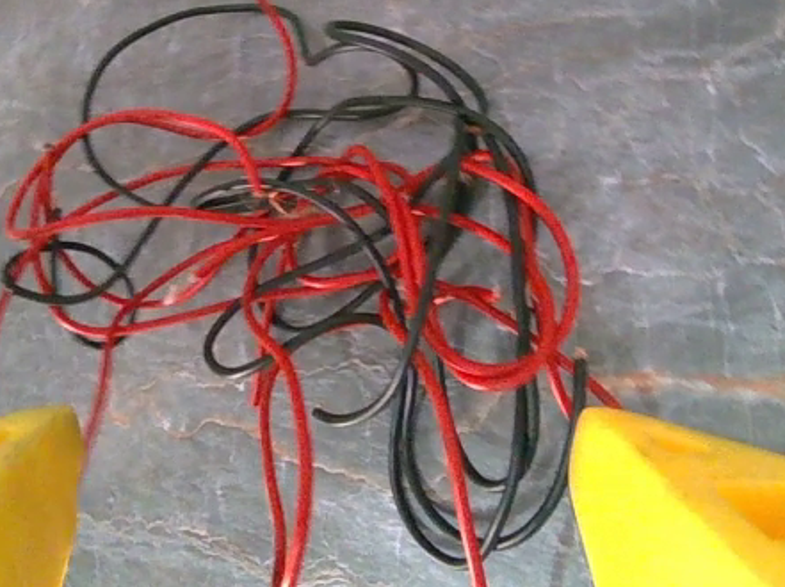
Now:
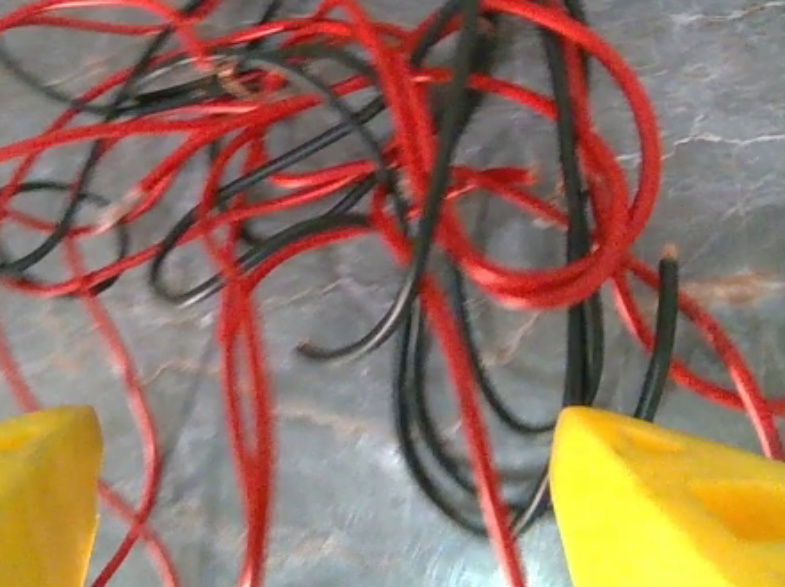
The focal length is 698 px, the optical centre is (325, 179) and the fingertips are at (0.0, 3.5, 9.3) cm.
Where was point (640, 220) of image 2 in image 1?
[566, 333]
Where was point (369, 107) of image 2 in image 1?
[377, 231]
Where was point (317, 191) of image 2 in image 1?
[334, 288]
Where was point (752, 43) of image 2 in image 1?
[655, 203]
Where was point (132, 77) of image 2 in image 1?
[187, 180]
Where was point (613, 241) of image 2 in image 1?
[548, 342]
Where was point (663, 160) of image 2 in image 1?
[589, 285]
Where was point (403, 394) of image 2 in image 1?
[397, 451]
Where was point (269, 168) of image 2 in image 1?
[299, 271]
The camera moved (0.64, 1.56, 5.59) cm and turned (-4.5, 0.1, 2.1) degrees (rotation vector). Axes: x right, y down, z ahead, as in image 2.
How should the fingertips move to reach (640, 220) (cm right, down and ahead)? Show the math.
Same point in image 1: (566, 333)
Lens distortion: small
Without the rotation = (566, 333) rotated by (4.5, -0.1, -2.1) degrees = (566, 268)
Parallax in x = 566 - 640 = -74 px
Pixels from centre = 566 - 325 = 241 px
Depth = (focal length × move right - pixels from centre × move ahead) / parallax = (698 × 0.64 - 241 × 5.59) / (-74) = (446.72 - 1347.19) / (-74) = -900.47 / (-74) = 12.2 cm
Right of the camera = (x - centre x) × depth / focal length = (640 - 325) × 12.2 / 698 = 5.5 cm
Down from the camera = (y - centre y) × depth / focal length = (220 - 179) × 12.2 / 698 = 0.7 cm
Offset = (right, down, depth) - fingertips = (5.5, 0.7, 12.2) - (0.0, 3.5, 9.3) = (5.5, -2.8, 2.9) cm
Would the fingertips close on that exact spot? no
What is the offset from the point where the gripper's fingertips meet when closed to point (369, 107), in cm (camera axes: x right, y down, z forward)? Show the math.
Same point in image 1: (377, 231)
Lens distortion: small
Without the rotation = (377, 231) rotated by (4.5, -0.1, -2.1) degrees = (377, 174)
Parallax in y = 174 - 107 = 67 px
Pixels from centre = 174 - 179 = -5 px
Depth = (focal length × move down - pixels from centre × move ahead) / parallax = (698 × 1.56 - (-5) × 5.59) / 67 = (1088.88 - (-27.95)) / 67 = 1116.83 / 67 = 16.7 cm
Right of the camera = (x - centre x) × depth / focal length = (369 - 325) × 16.7 / 698 = 1.1 cm
Down from the camera = (y - centre y) × depth / focal length = (107 - 179) × 16.7 / 698 = -1.7 cm
Offset = (right, down, depth) - fingertips = (1.1, -1.7, 16.7) - (0.0, 3.5, 9.3) = (1.1, -5.2, 7.4) cm
Would the fingertips close on that exact spot? no
